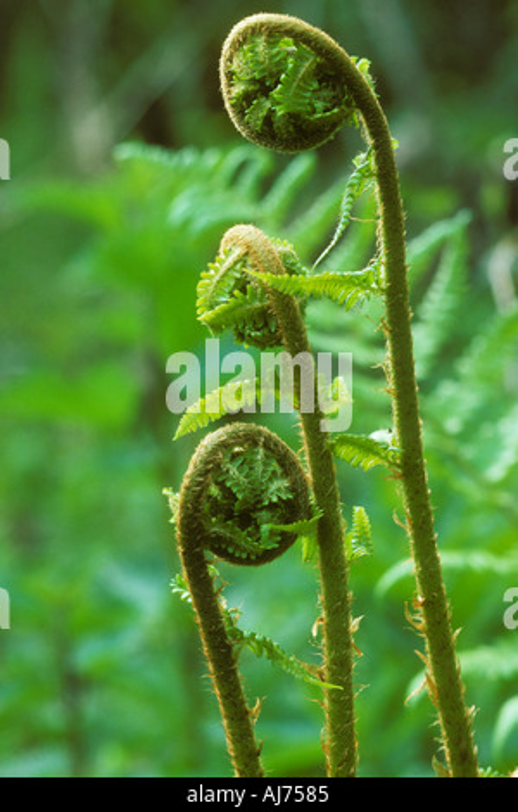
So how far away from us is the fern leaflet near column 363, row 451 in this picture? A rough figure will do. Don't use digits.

Seventeen inches.

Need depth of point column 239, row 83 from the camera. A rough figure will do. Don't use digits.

Eighteen inches.

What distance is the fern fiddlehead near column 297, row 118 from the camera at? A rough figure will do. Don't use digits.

Seventeen inches.

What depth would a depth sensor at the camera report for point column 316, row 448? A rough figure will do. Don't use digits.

Seventeen inches.

